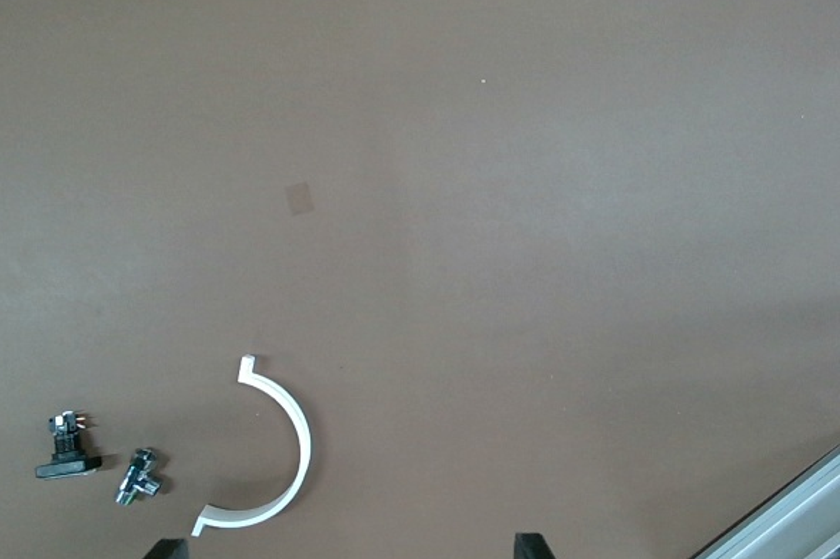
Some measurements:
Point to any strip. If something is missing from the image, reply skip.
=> (305, 440)
